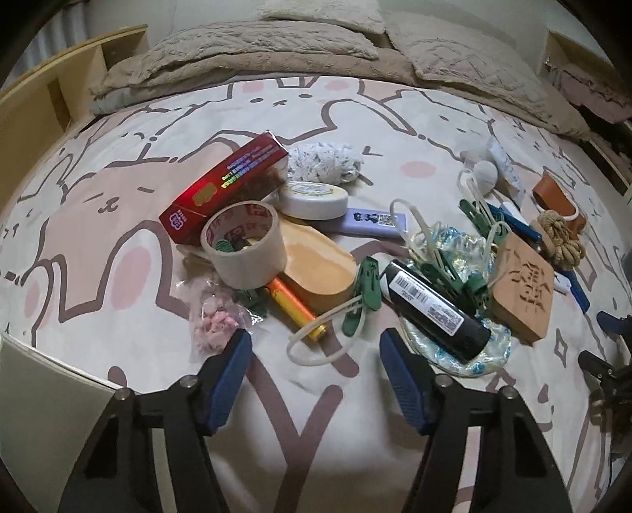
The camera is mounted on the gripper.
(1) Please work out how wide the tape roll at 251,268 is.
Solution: about 4.0 centimeters
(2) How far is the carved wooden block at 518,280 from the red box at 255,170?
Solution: about 19.7 centimeters
